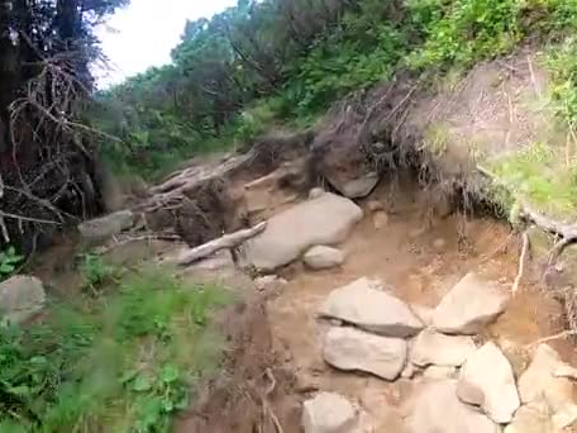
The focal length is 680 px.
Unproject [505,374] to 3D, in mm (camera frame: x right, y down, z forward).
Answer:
(1136, 826, 3636)

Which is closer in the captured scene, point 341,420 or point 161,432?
point 161,432

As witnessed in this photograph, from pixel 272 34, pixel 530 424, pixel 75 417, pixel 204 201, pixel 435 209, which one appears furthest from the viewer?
pixel 272 34

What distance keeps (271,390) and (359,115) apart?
7.88 feet

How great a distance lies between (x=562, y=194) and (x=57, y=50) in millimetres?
3431

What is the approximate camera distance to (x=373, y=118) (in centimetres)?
507

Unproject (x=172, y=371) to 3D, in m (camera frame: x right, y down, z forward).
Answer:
(-0.52, 0.69, 3.02)

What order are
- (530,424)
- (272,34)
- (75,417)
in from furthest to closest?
(272,34)
(530,424)
(75,417)

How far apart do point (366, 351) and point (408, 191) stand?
139 centimetres

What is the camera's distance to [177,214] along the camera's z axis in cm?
536

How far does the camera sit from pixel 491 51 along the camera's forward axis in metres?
4.62

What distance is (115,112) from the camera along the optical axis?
4997 millimetres

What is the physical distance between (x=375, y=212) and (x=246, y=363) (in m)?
1.96

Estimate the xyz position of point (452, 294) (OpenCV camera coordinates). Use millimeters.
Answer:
(975, 464, 4121)

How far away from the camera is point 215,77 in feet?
23.5

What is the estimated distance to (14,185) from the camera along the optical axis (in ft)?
14.9

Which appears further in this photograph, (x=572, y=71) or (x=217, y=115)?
(x=217, y=115)

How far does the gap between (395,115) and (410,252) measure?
3.26 ft

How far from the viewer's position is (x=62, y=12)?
189 inches

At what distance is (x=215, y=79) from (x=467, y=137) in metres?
3.55

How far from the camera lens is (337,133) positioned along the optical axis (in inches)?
210

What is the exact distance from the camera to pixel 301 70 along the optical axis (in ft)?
20.2

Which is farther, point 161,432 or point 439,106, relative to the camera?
point 439,106
